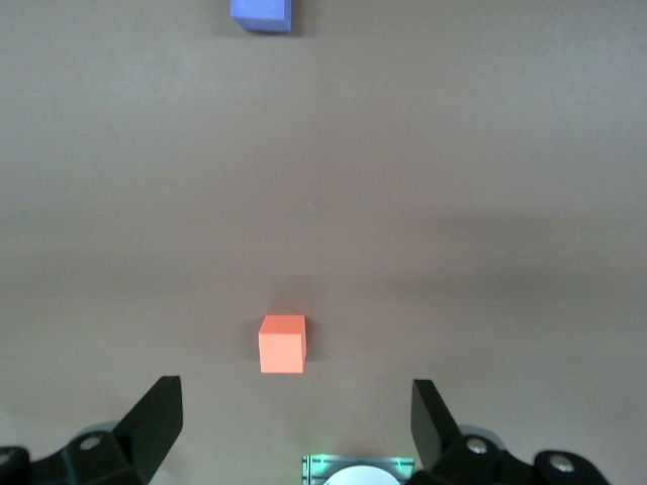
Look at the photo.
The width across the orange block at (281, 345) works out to 6.9 centimetres.
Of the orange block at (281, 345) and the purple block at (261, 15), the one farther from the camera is the orange block.
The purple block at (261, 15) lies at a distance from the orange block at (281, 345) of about 41.1 centimetres.
